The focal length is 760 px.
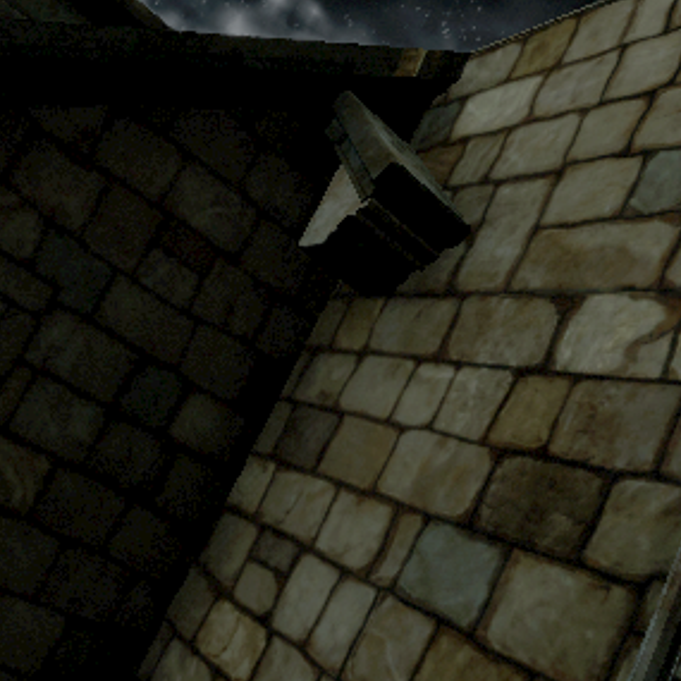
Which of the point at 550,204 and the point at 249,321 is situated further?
the point at 249,321

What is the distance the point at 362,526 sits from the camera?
3.50 m

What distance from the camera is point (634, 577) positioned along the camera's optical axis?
2533 millimetres

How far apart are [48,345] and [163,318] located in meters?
0.65

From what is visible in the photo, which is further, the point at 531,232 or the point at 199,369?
the point at 199,369

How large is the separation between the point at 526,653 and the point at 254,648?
4.76 ft

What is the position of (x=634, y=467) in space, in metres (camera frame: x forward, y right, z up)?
(2.74, 0.97, -0.43)

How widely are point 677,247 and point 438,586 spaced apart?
1575 mm

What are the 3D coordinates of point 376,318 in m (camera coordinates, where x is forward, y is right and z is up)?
(4.28, 0.17, 0.11)

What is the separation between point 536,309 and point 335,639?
1652 millimetres

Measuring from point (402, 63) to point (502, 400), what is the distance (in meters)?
2.42

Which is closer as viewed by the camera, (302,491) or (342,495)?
(342,495)

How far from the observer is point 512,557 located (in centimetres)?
287

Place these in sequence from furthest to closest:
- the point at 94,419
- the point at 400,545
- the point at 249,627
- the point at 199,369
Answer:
the point at 199,369 > the point at 94,419 > the point at 249,627 > the point at 400,545

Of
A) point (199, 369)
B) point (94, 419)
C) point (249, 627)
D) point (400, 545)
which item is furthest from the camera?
point (199, 369)

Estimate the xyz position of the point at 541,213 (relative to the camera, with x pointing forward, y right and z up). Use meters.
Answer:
(3.77, 0.91, 0.59)

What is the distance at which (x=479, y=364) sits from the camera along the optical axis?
353 cm

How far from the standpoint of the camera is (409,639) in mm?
2982

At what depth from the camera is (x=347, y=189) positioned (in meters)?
4.13

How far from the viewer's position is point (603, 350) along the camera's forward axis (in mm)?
3085

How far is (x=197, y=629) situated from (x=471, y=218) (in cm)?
261

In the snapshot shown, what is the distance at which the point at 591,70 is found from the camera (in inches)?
161

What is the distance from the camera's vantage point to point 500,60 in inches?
188
